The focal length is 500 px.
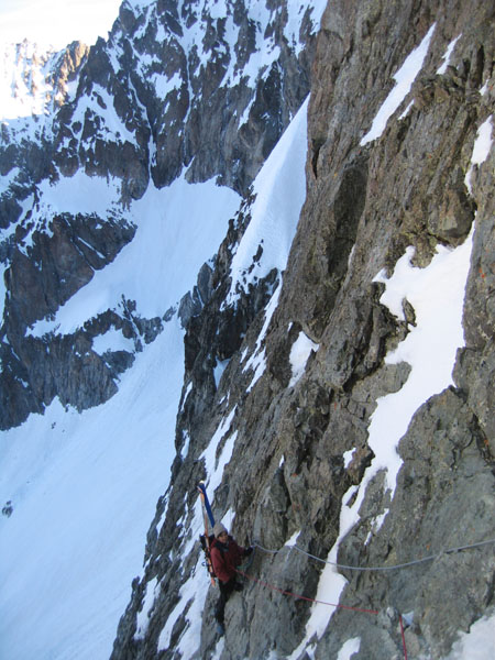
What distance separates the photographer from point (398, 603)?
236 inches

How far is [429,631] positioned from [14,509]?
71068 mm

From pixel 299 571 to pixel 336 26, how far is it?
1934 cm

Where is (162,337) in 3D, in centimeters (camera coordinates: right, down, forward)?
(-1277, 107, 7506)

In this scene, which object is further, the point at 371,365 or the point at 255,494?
the point at 255,494

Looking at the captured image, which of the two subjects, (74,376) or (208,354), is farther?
(74,376)

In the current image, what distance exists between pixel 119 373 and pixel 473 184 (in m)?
70.9

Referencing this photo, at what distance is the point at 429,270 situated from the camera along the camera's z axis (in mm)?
8742

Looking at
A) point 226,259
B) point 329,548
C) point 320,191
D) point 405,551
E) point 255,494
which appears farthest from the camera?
point 226,259

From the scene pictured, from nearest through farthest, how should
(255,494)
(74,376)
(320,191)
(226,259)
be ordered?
(255,494) < (320,191) < (226,259) < (74,376)

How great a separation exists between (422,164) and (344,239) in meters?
4.14

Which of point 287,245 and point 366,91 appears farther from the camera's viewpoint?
point 287,245

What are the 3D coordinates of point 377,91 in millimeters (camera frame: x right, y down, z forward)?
(3868, -7067, 14875)

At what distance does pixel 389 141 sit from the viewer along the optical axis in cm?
1127

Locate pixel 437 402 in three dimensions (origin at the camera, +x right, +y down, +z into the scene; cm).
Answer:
(257, 98, 680)

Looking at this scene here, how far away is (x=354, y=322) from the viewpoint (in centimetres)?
948

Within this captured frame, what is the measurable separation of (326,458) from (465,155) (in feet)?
18.7

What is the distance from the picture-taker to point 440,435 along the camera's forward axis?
6.48m

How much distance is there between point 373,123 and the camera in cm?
1402

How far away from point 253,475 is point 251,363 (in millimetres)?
10011

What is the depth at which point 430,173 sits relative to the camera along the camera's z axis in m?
9.34

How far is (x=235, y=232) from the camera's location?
4219 centimetres

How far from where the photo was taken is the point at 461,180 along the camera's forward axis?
8.37 metres
